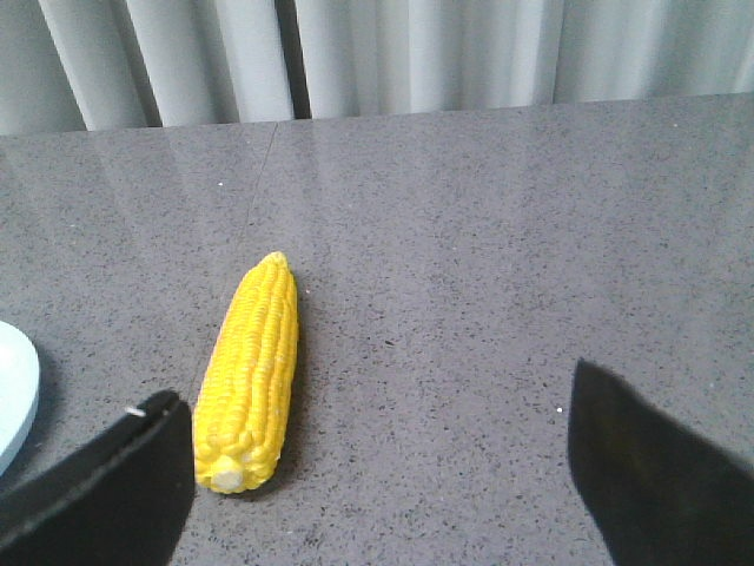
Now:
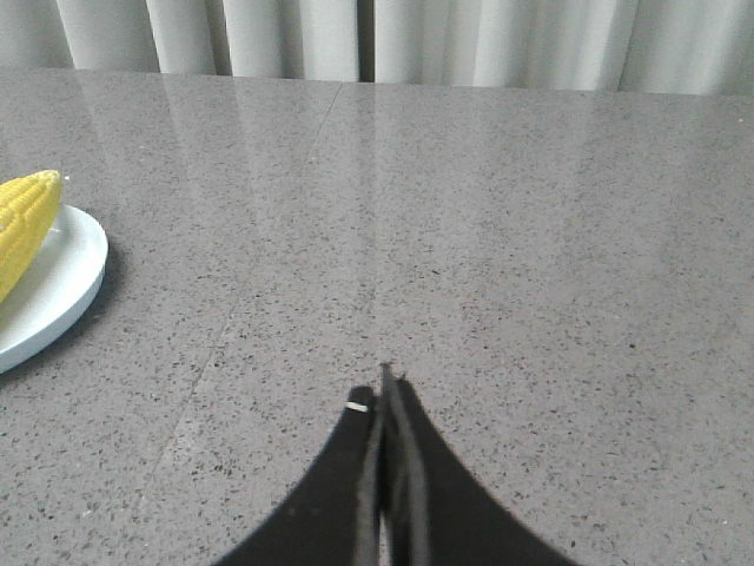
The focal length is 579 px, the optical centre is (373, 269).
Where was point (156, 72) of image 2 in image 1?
[81, 130]
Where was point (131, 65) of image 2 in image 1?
[54, 125]
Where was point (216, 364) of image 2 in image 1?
hidden
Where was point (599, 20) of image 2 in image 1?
[527, 37]
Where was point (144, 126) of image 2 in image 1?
[73, 199]
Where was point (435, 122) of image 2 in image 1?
[375, 160]
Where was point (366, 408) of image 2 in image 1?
on the gripper
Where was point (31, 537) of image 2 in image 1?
out of view
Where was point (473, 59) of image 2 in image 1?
[406, 85]
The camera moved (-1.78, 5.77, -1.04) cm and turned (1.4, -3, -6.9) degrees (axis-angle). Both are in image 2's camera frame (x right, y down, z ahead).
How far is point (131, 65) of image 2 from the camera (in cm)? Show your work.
Match in image 1: (54, 125)
Lens distortion: small
Corrected for the turn = (54, 125) rotated by (-1.4, 3, 6.9) degrees = (112, 109)
Disparity in y = 109 − 65 = 44 px
Pixels from centre = 109 − 269 = -160 px
Depth = (focal length × move down − pixels from centre × move ahead) / disparity = (579 × 5.77 − (-160) × (-1.04)) / 44 = (3340.83 − 166.4) / 44 = 3174.43 / 44 = 72.1 cm
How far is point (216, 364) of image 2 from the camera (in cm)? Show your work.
Match in image 1: hidden, so can't triangulate
Estimated depth ≈ 32.1 cm
